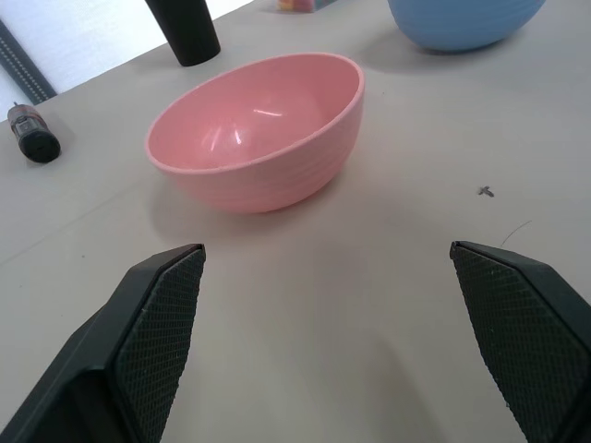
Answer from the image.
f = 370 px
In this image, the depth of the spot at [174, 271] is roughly 8.0 centimetres.
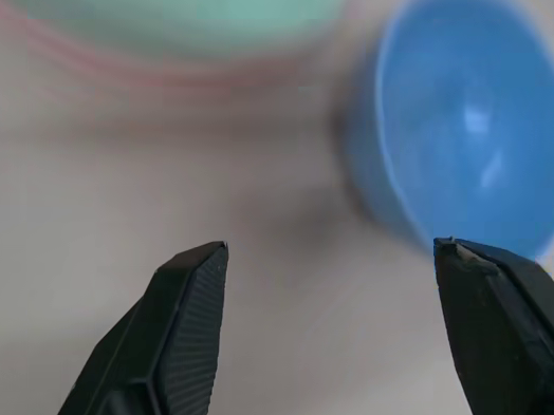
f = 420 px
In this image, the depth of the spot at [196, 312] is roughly 7.6 centimetres.
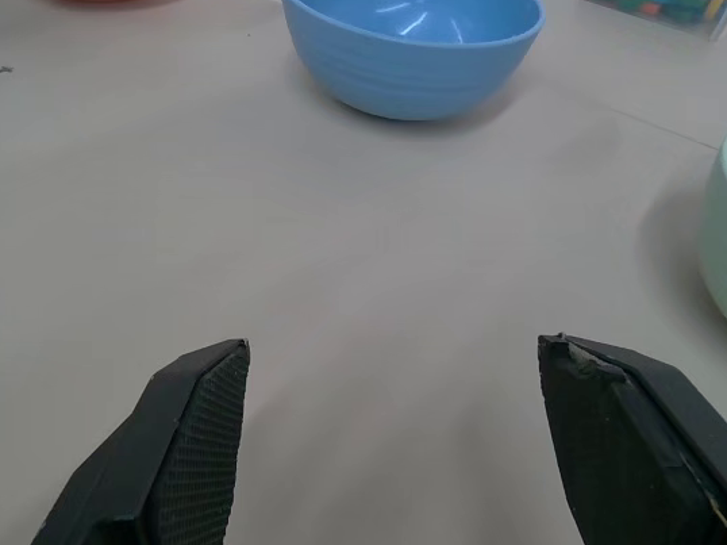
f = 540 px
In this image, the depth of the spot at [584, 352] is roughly 8.7 centimetres.
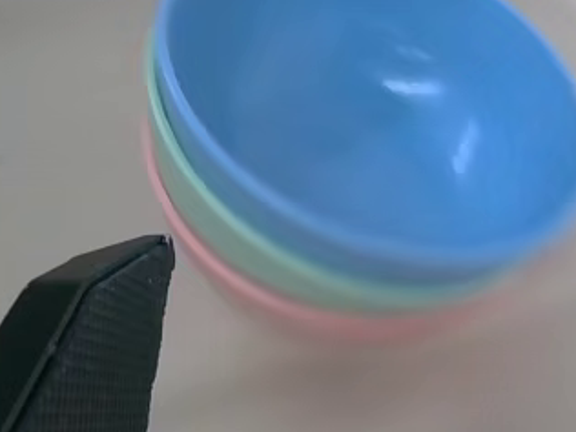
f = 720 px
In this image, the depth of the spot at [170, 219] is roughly 24.2 centimetres.
